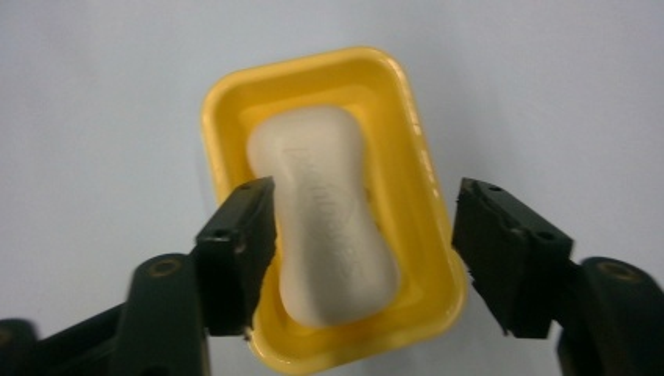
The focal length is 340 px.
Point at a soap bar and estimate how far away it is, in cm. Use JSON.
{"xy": [306, 148], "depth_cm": 13.7}
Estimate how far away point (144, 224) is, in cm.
17.1
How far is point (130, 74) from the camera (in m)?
0.180
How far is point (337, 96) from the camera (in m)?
0.167
